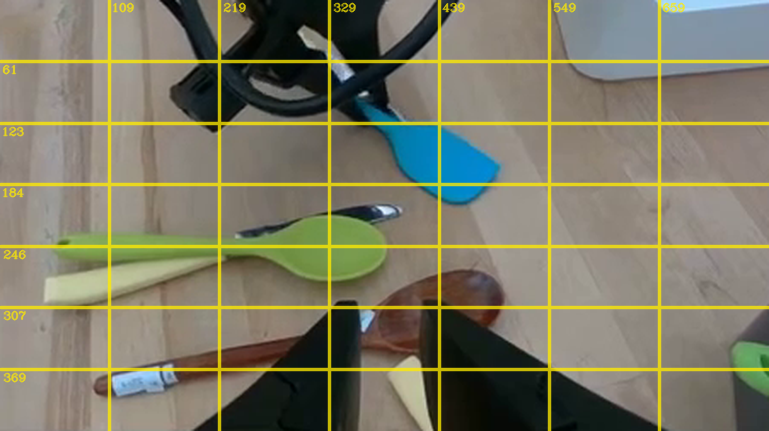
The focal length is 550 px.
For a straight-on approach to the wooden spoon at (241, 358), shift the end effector 60 mm left and 115 mm down.
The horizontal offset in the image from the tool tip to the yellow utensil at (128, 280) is 133 mm left.
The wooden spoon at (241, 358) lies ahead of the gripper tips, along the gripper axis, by 159 mm.
